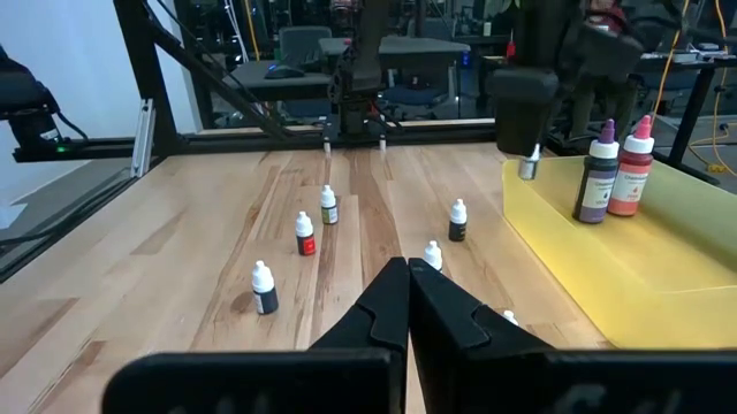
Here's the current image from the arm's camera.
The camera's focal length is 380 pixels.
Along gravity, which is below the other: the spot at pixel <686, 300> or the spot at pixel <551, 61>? spot at pixel <686, 300>
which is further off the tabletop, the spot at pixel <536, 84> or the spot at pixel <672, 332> spot at pixel <536, 84>
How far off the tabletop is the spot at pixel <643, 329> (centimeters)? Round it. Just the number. 3
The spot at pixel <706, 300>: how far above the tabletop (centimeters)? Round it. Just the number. 6
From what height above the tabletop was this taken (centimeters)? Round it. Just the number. 23
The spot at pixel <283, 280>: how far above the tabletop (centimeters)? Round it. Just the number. 0
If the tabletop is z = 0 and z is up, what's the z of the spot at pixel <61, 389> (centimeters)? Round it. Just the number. 0
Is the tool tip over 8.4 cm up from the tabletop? Yes.
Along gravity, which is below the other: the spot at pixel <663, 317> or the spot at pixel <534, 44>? spot at pixel <663, 317>
